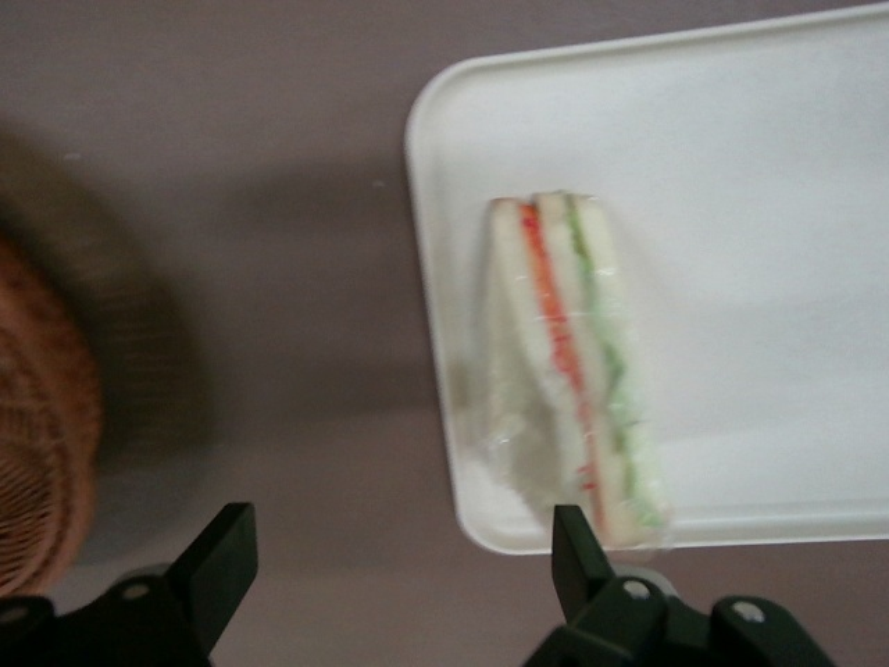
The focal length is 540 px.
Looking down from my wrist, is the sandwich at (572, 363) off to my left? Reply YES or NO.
NO.
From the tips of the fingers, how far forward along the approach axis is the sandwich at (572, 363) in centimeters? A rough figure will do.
6 cm.
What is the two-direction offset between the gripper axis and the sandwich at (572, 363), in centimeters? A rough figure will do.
6 cm right and 3 cm up.
